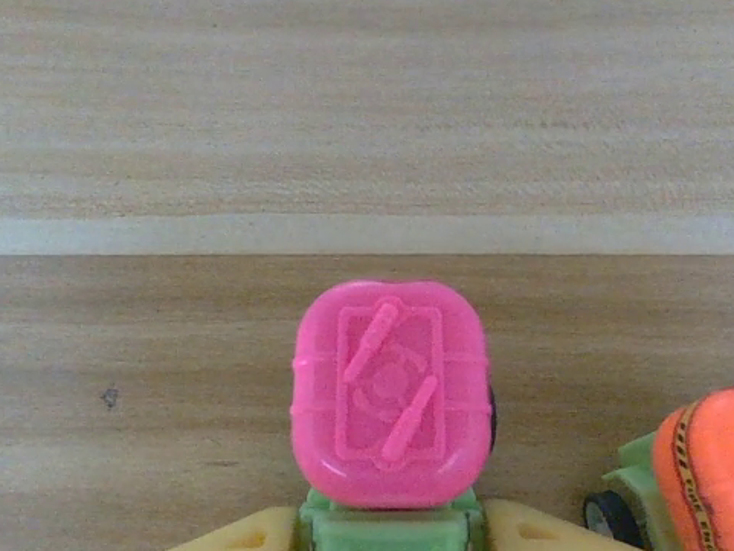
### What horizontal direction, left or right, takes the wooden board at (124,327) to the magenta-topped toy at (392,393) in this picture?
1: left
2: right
2

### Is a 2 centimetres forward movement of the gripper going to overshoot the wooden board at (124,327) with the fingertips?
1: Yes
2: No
2

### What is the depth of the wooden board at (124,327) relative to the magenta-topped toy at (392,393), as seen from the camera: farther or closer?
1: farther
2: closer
1

